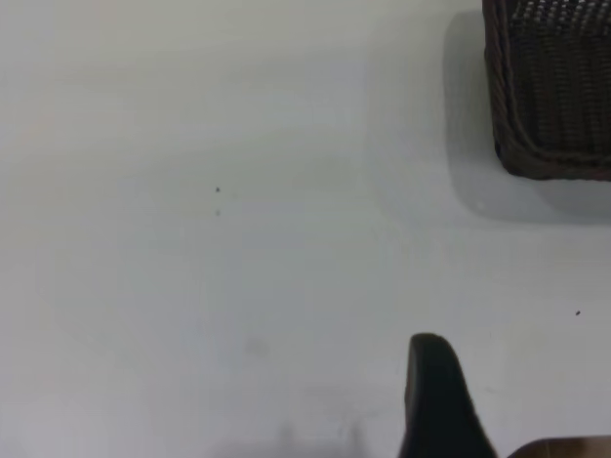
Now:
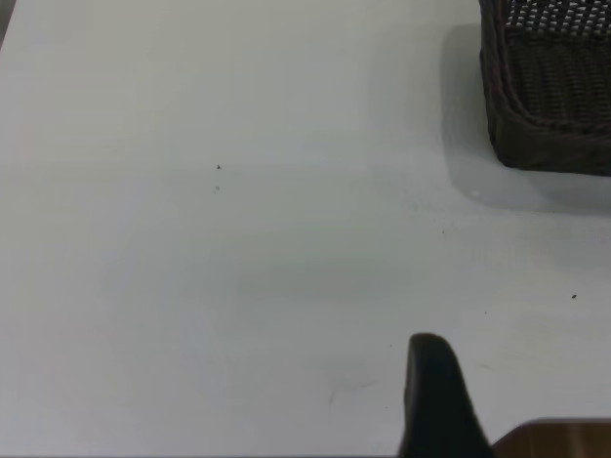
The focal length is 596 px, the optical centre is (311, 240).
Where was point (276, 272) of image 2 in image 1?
[282, 300]
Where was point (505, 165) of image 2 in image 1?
[510, 173]
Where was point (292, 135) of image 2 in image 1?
[291, 149]
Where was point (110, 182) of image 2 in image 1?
[111, 210]
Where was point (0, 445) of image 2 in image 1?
out of view
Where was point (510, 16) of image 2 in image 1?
[518, 7]
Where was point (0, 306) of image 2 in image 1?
[15, 347]
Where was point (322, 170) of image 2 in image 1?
[324, 187]
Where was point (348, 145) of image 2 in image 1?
[350, 159]
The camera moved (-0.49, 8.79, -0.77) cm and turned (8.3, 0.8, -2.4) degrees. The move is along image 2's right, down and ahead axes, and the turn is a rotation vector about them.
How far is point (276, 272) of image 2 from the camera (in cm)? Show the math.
In image 1: (282, 300)
Lens distortion: small
With the camera's turn undone = (282, 300) rotated by (-8.3, -0.8, 2.4) degrees = (268, 388)
Parallax in y = 388 - 272 = 116 px
Pixels from centre = 388 - 240 = 148 px
Depth = (focal length * move down - pixels from centre * move ahead) / parallax = (596 * 8.79 - 148 * (-0.77)) / 116 = (5238.84 - (-113.96)) / 116 = 5352.8 / 116 = 46.1 cm
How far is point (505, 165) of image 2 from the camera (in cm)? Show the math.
In image 1: (510, 173)
Lens distortion: small
With the camera's turn undone = (510, 173) rotated by (-8.3, -0.8, 2.4) degrees = (501, 268)
Parallax in y = 268 - 165 = 103 px
Pixels from centre = 268 - 240 = 28 px
Depth = (focal length * move down - pixels from centre * move ahead) / parallax = (596 * 8.79 - 28 * (-0.77)) / 103 = (5238.84 - (-21.56)) / 103 = 5260.4 / 103 = 51.1 cm
